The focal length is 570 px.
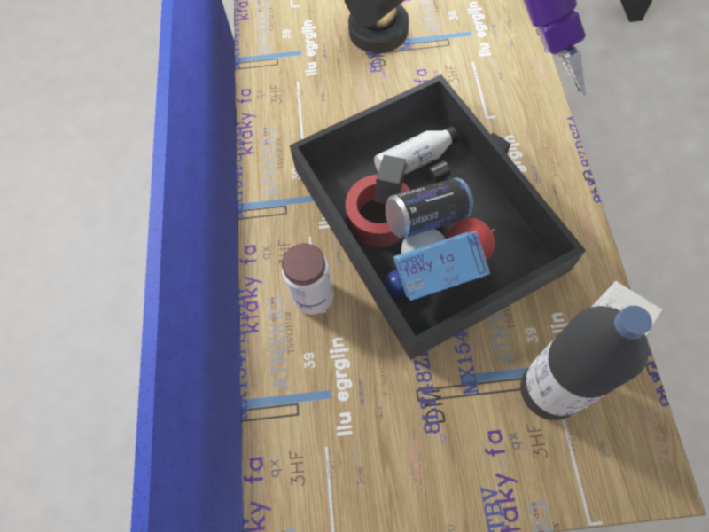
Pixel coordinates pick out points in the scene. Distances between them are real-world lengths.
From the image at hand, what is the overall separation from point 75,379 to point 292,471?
1107 mm

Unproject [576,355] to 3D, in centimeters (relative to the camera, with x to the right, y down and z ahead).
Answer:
(24.0, 9.6, 61.2)

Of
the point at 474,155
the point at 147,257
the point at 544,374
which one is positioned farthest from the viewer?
the point at 474,155

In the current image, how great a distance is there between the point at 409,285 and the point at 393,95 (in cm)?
45.7

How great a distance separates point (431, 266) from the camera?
78.6 cm

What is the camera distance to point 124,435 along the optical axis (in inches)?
61.67

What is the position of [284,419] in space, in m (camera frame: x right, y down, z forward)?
(-0.102, 0.226, 0.833)

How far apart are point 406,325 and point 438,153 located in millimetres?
335

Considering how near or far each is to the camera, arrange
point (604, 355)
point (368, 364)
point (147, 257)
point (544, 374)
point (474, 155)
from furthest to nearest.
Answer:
point (474, 155), point (368, 364), point (147, 257), point (544, 374), point (604, 355)

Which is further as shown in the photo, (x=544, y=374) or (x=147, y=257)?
(x=147, y=257)

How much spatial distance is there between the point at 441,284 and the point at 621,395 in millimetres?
316

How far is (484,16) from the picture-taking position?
115.4 centimetres

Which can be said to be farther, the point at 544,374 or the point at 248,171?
the point at 248,171

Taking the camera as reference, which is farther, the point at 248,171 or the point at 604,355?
the point at 248,171

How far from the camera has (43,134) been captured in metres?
2.02

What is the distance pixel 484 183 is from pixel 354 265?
27.5 centimetres

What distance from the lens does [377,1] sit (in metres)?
1.01

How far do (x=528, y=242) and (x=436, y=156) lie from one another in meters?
0.21

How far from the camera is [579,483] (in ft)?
2.55

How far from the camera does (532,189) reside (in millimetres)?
891

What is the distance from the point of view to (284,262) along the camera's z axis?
79.7 cm

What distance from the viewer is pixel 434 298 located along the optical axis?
0.90 metres

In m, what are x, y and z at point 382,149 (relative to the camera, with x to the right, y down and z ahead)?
(0.051, -0.211, 1.024)
